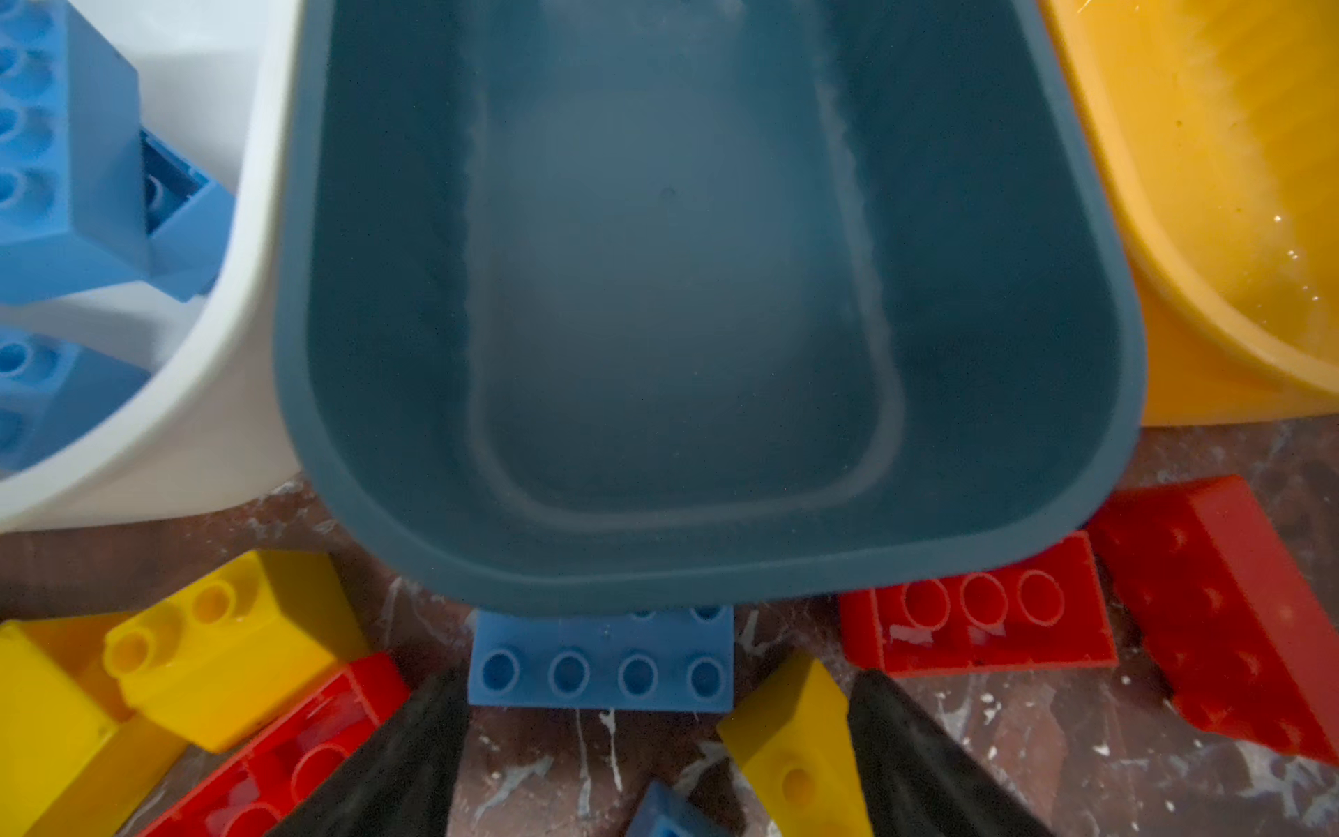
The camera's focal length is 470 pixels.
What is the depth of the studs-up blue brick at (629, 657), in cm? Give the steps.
True size: about 6.4 cm
Opposite edges: (472, 654), (733, 659)
Size in pixels = sqrt((733 - 472)^2 + (659 - 654)^2) = 261 px
Depth = focal length * true size / size in pixels = 470 * 6.4 / 261 = 11.5 cm
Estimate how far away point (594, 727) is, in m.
0.129
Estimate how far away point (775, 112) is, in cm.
18.3
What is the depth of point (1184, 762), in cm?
13.8
